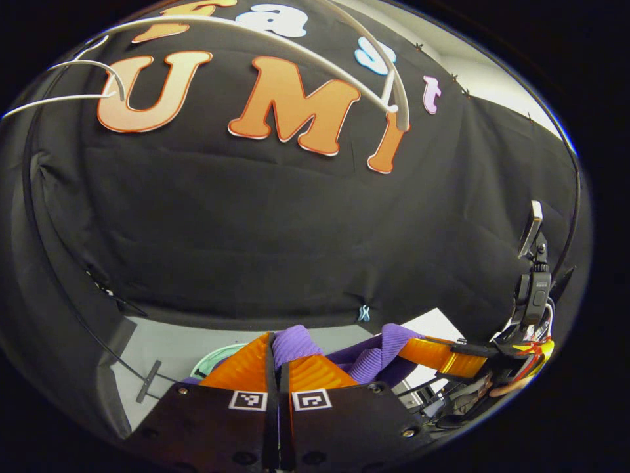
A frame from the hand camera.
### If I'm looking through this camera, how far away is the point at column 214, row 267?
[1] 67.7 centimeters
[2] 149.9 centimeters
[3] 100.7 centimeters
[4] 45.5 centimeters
1

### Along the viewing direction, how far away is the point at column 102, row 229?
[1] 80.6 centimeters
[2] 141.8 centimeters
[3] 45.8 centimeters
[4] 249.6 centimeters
3

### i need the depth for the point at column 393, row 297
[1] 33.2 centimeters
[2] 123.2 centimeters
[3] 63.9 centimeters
2

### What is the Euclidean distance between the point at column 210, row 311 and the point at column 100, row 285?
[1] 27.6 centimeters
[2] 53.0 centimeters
2

